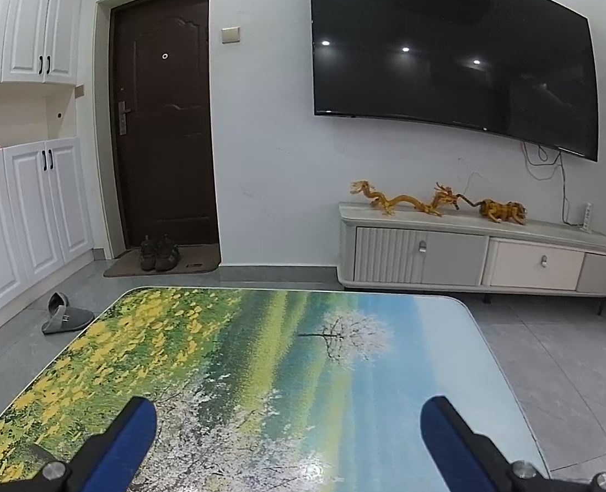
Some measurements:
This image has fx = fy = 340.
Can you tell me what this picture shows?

It shows a room with a colorful landscape-printed table in front, two gripper parts at the bottom edge, and a door, white cabinets, a wall-mounted TV and a low cabinet behind.

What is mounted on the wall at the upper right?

A large black TV

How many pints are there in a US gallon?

There are 8 pints in a US gallon.

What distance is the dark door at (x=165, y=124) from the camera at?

2.12 m

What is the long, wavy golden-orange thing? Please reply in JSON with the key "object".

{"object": "dragon figurine"}

